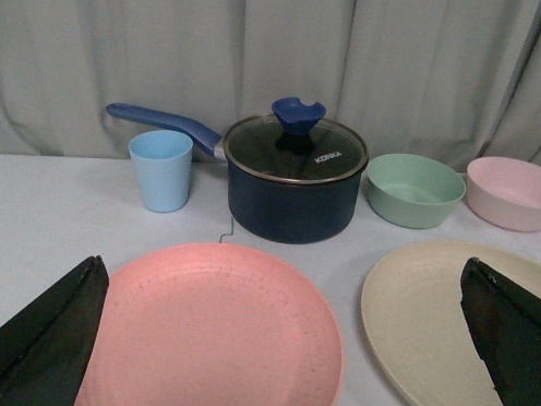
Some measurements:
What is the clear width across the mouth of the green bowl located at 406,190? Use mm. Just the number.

121

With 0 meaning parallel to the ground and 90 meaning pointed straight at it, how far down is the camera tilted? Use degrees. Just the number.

35

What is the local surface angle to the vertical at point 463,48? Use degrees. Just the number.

4

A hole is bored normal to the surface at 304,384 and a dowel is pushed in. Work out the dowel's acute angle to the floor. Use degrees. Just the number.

62

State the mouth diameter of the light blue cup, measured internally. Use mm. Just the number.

69

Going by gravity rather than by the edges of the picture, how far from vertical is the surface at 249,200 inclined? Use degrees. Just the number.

4

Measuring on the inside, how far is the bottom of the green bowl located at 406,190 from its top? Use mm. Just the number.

42

